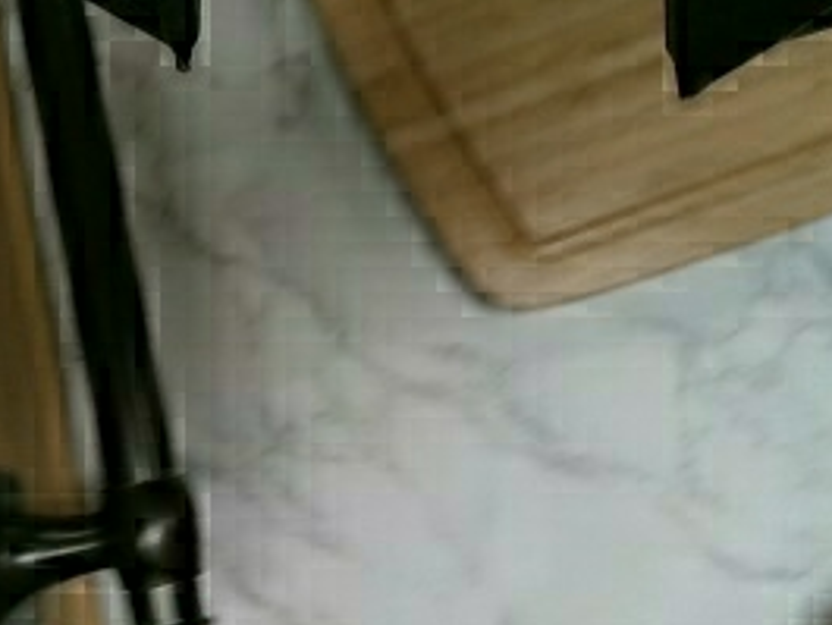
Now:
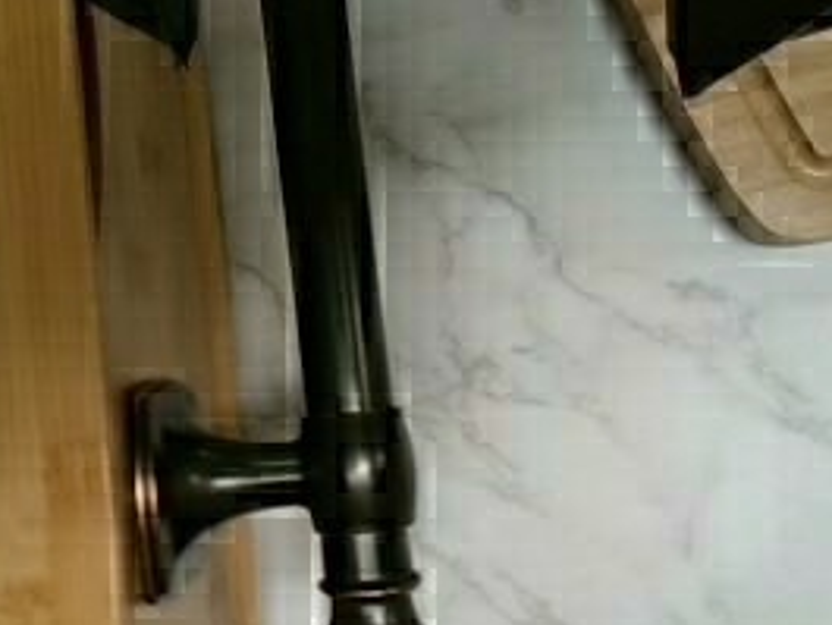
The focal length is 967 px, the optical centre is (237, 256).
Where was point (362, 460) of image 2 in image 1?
[154, 522]
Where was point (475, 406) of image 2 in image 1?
[285, 467]
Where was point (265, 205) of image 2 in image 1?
hidden
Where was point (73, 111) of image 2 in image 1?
out of view
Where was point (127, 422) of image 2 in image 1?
out of view
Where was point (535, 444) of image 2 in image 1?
[338, 498]
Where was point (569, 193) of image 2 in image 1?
[349, 276]
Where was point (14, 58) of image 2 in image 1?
out of view
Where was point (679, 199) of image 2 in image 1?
[430, 275]
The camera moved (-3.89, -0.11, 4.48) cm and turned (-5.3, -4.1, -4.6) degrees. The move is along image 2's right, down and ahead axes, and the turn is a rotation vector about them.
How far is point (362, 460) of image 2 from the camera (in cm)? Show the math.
In image 1: (154, 522)
Lens distortion: small
With the camera's turn undone = (154, 522) rotated by (5.3, 4.1, 4.6) degrees = (207, 423)
Parallax in x = 207 - 362 = -155 px
Pixels from centre = 207 - 237 = -30 px
Depth = (focal length * move right - pixels from centre * move ahead) / parallax = (967 * (-3.89) - (-30) * 4.48) / (-155) = (-3761.63 - (-134.4)) / (-155) = -3627.23 / (-155) = 23.4 cm
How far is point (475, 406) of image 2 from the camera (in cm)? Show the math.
In image 1: (285, 467)
Lens distortion: small
With the camera's turn undone = (285, 467) rotated by (5.3, 4.1, 4.6) degrees = (340, 382)
Parallax in x = 340 - 475 = -135 px
Pixels from centre = 340 - 237 = 103 px
Depth = (focal length * move right - pixels from centre * move ahead) / parallax = (967 * (-3.89) - 103 * 4.48) / (-135) = (-3761.63 - 461.44) / (-135) = -4223.07 / (-135) = 31.3 cm
